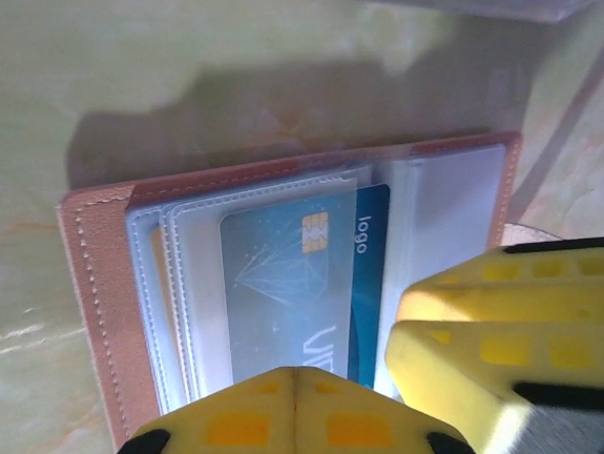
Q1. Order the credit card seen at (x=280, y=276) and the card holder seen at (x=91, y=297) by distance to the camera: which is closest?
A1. the card holder

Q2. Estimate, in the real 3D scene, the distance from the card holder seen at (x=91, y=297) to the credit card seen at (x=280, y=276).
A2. 48 mm

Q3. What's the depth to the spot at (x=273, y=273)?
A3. 114 mm

